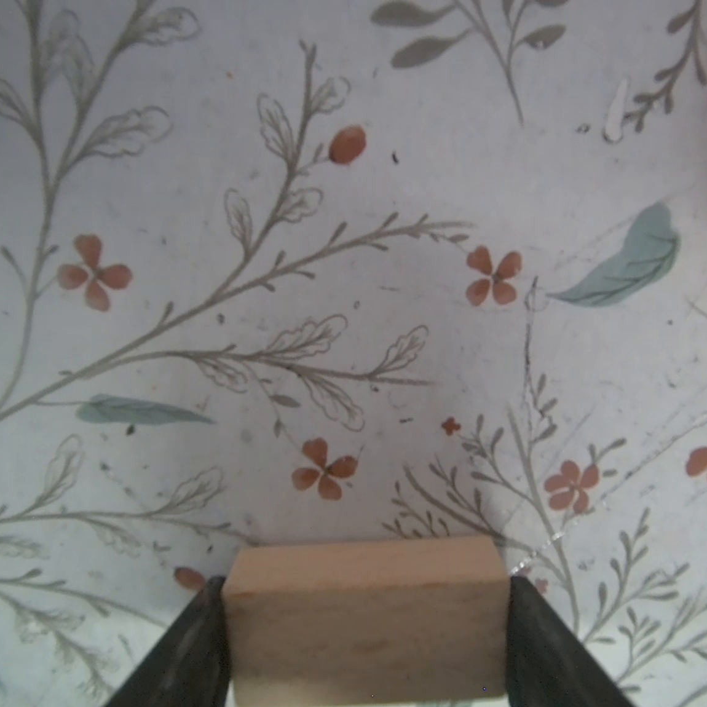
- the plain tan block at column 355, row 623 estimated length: 2.3 inches
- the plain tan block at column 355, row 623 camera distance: 3.4 inches
